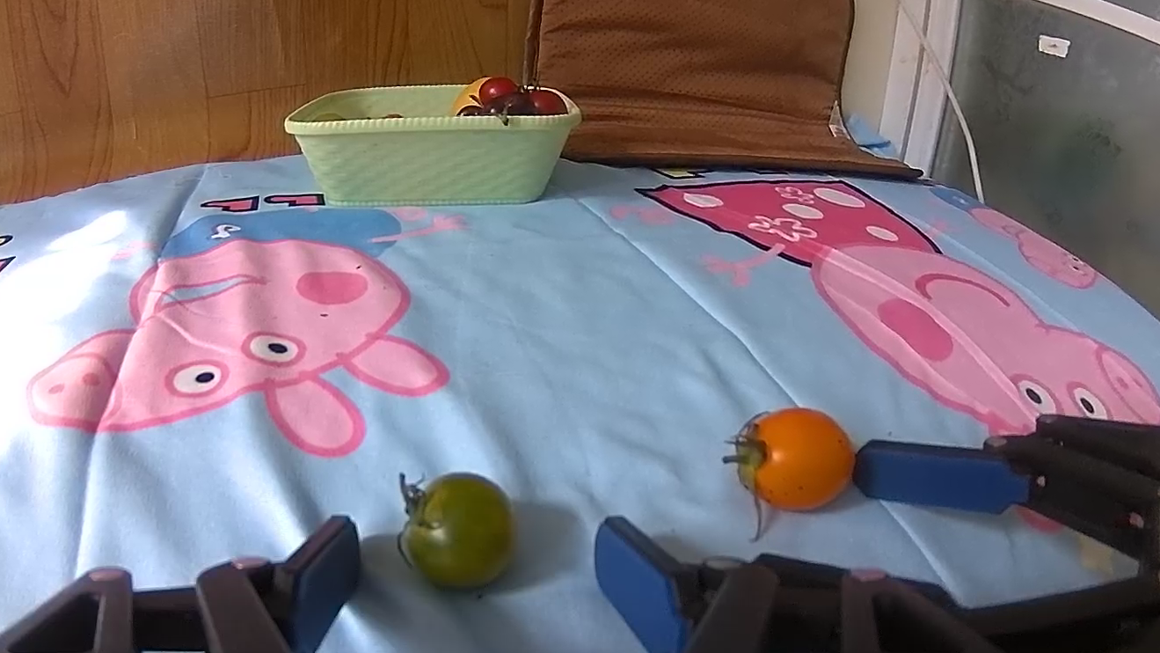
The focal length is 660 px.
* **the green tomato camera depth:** 144mm.
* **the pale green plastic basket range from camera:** 348mm.
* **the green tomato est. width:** 26mm.
